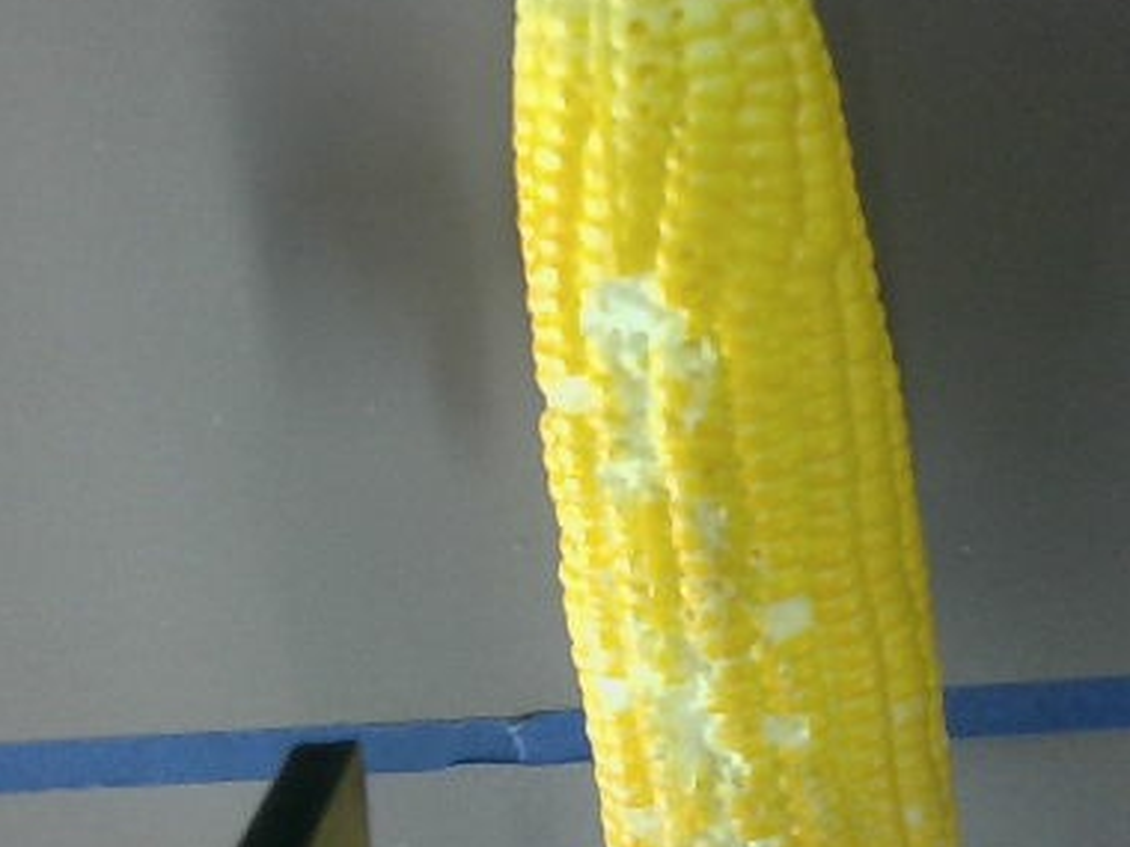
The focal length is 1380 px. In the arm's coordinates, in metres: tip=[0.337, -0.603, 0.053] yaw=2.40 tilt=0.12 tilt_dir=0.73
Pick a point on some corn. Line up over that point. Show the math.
Corn: at (724, 420)
Going straight down, the gripper lands at: (767, 685)
Offset right in the image: about -0.006 m
Offset up in the image: about 0.036 m
Image right, in the arm's axes = (cos(yaw), sin(yaw)) = (cos(2.40), sin(2.40)) = (-0.737, 0.675)
Image up, in the arm's axes = (-sin(yaw), cos(yaw)) = (-0.675, -0.737)
Move = offset right * image right + offset up * image up = -0.006 * (-0.737, 0.675) + 0.036 * (-0.675, -0.737) = (-0.020, -0.031) m
Target = tip + move = (0.337, -0.603) + (-0.020, -0.031) = (0.317, -0.634) m
Length of the move = sqrt((-0.020)^2 + (-0.031)^2) = 0.037 m
Lined up before moving (within 0.02 m)? 0.037 >= 0.02, so no
